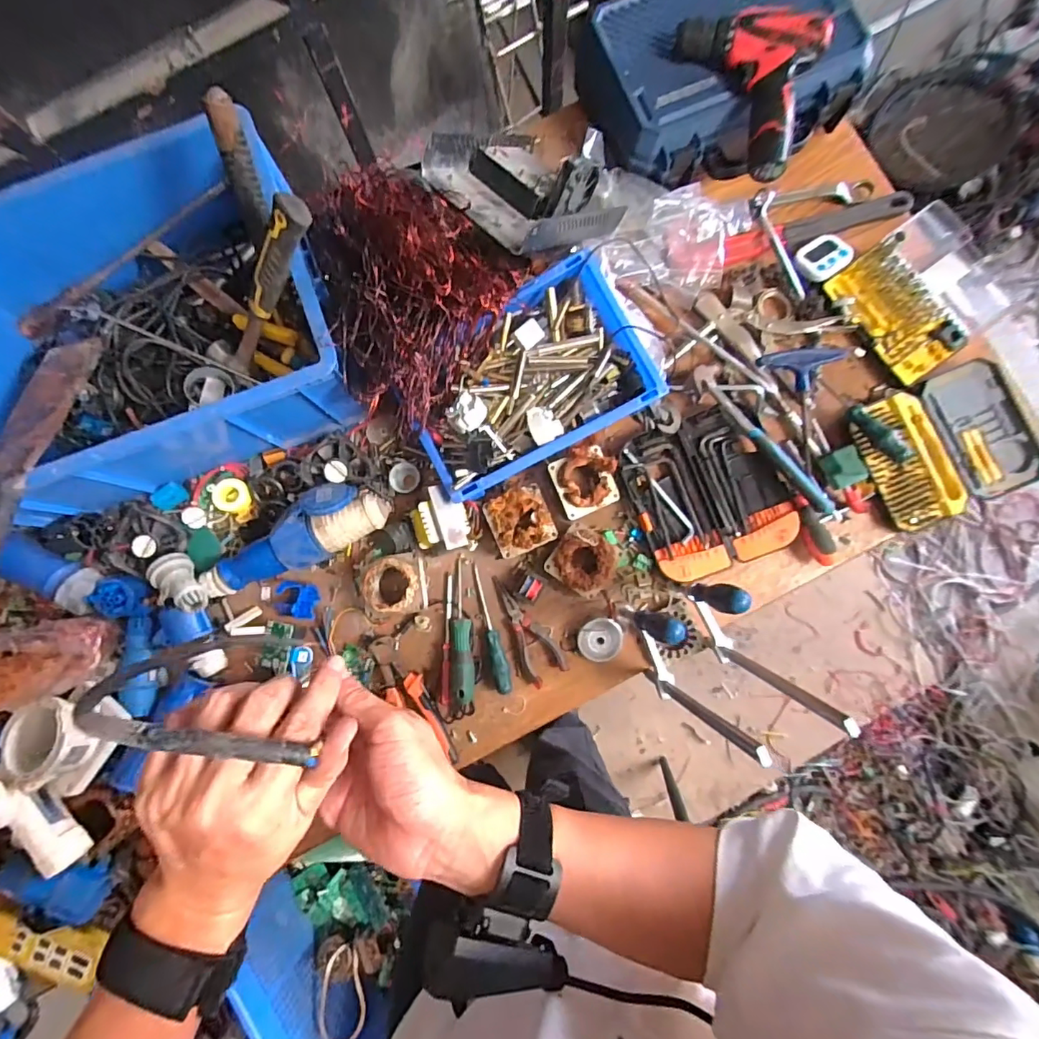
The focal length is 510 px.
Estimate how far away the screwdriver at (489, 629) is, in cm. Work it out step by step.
Opposite edges: (477, 566), (505, 695)
True span across the line of sight ≈ 18.3 cm
Apparent span = √((505 - 477)² + (695 - 566)²) = 132 px
Distance from the camera = focal length · true span / apparent span = 510 · 18.3 / 132 = 70.7 cm
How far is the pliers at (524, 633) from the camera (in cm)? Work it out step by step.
Opposite edges: (507, 576), (541, 685)
True span across the line of sight ≈ 15.8 cm
Apparent span = √((541 - 507)² + (685 - 576)²) = 114 px
Distance from the camera = focal length · true span / apparent span = 510 · 15.8 / 114 = 70.7 cm
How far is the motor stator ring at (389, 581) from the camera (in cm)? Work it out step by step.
Opposite edges: (358, 585), (427, 585)
True span across the line of sight ≈ 9.4 cm
Apparent span = 427 - 358 = 69 px
Distance from the camera = focal length · true span / apparent span = 510 · 9.4 / 69 = 69.5 cm
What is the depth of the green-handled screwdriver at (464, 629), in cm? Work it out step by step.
Opposite edges: (461, 559), (460, 717)
True span across the line of sight ≈ 21.7 cm
Apparent span = √((461 - 460)² + (717 - 559)²) = 158 px
Distance from the camera = focal length · true span / apparent span = 510 · 21.7 / 158 = 70.0 cm
